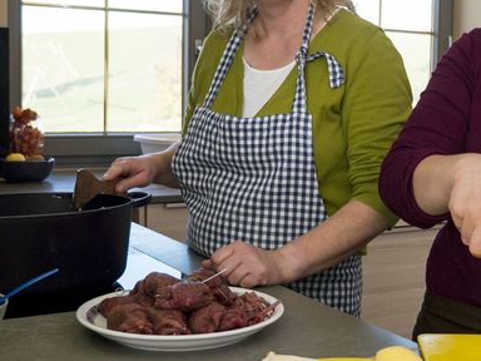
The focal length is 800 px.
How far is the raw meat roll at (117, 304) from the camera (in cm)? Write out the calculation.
Edge pixels: (98, 312), (134, 297)
Physical size ≈ 4.5 cm
Size in the image = √((134 − 98)² + (312 − 297)²) = 39 px
Distance from the camera = focal length × physical size ÷ size in the image = 800 × 4.5 ÷ 39 = 92.3 cm
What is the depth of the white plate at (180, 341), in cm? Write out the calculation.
Edge pixels: (76, 318), (285, 310)
Physical size ≈ 22.3 cm
Size in the image = √((285 − 76)² + (318 − 310)²) = 209 px
Distance from the camera = focal length × physical size ÷ size in the image = 800 × 22.3 ÷ 209 = 85.4 cm
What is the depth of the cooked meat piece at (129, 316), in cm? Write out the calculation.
Edge pixels: (106, 318), (149, 318)
Physical size ≈ 4.8 cm
Size in the image = 149 − 106 = 43 px
Distance from the camera = focal length × physical size ÷ size in the image = 800 × 4.8 ÷ 43 = 89.3 cm
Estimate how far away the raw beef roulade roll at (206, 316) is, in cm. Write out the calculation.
Edge pixels: (188, 317), (222, 317)
Physical size ≈ 3.8 cm
Size in the image = 222 − 188 = 34 px
Distance from the camera = focal length × physical size ÷ size in the image = 800 × 3.8 ÷ 34 = 89.4 cm
